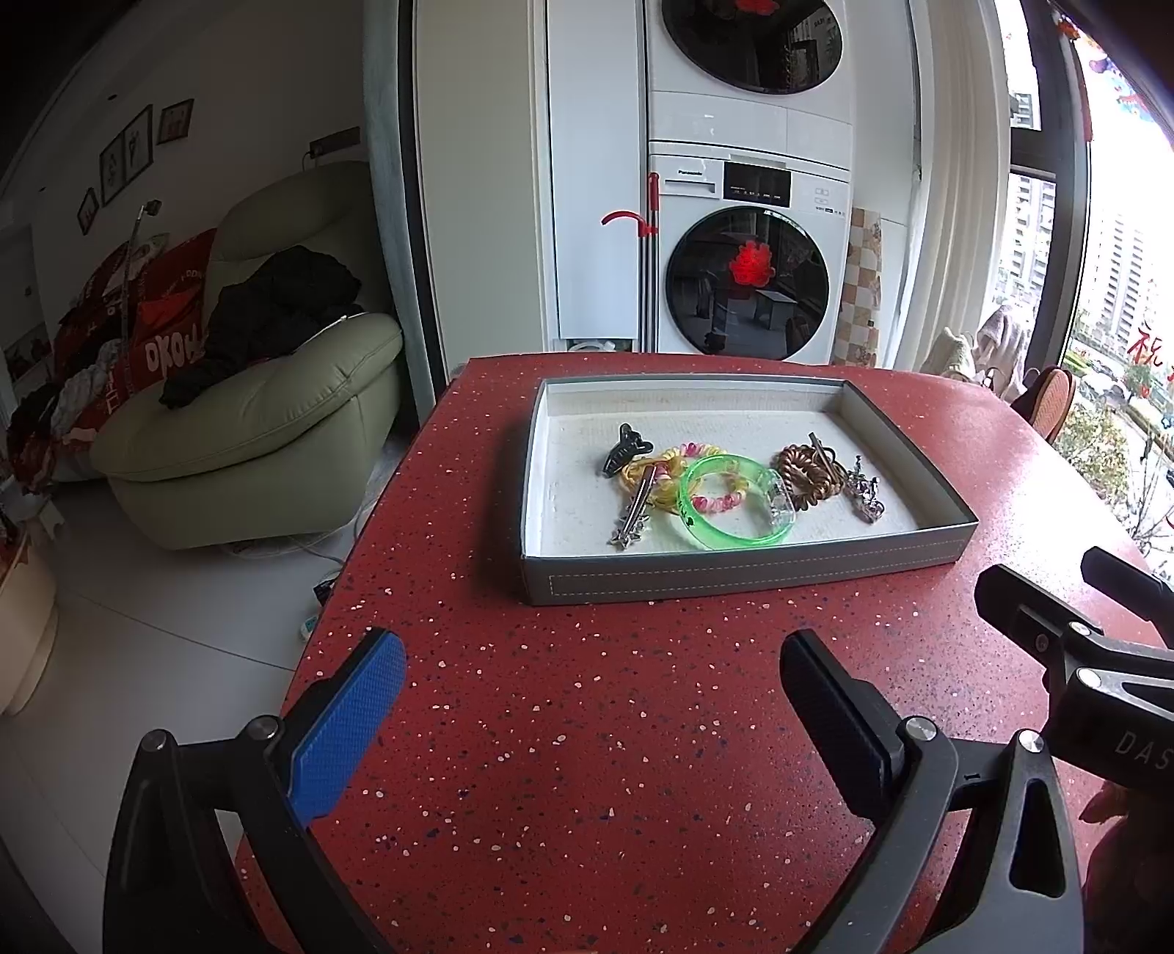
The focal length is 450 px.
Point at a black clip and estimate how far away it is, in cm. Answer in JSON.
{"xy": [624, 448], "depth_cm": 31.2}
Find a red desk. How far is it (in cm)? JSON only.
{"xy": [587, 770], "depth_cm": 16.4}
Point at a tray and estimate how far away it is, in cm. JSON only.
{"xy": [734, 579], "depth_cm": 22.5}
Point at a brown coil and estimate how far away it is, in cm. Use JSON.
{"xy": [803, 470], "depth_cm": 30.0}
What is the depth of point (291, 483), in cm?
81.2
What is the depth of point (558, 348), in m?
1.289
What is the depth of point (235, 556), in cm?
99.8
